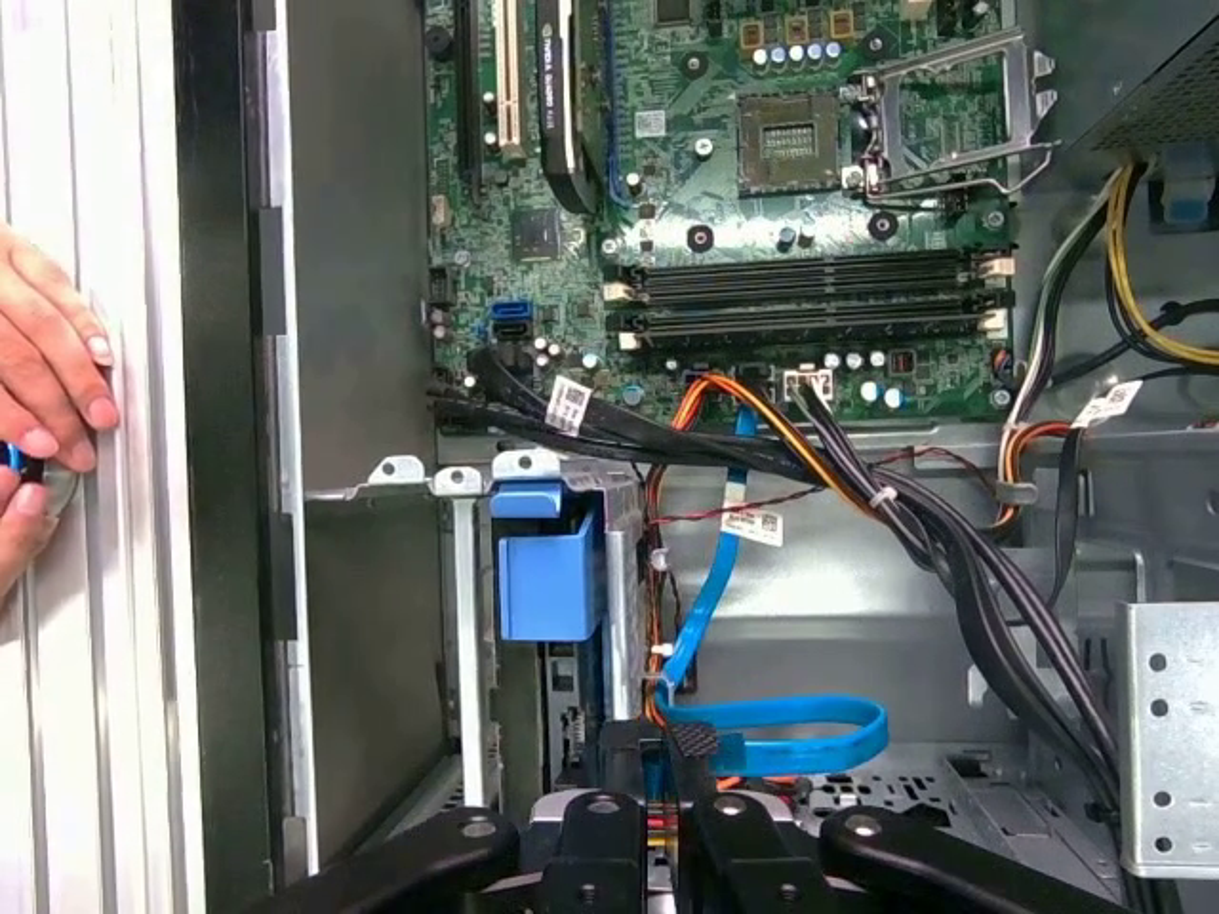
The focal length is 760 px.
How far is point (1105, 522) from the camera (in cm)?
23.6
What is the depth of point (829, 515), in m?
0.333
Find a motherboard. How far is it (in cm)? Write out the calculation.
Location: (658, 218)
Edge pixels: (431, 211), (1014, 211)
Apparent size = 1014 - 431 = 583 px
True size ≈ 24.5 cm
Distance from the camera = focal length × true size / apparent size = 760 × 24.5 / 583 = 31.9 cm
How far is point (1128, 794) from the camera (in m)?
0.167
